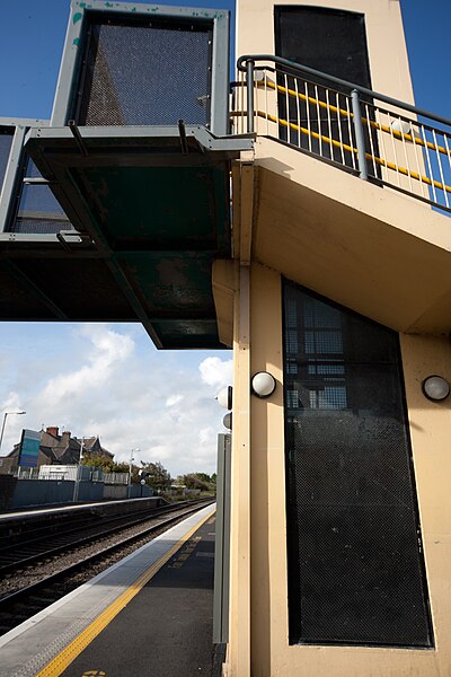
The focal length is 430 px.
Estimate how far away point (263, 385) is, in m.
4.309
